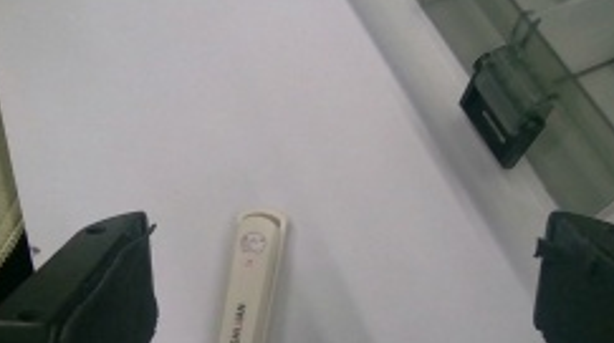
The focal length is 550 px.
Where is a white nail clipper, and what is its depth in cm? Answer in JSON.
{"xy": [264, 225], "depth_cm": 15.8}
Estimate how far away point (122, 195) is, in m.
0.175
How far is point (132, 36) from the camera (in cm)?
20.0
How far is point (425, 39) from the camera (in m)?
0.191
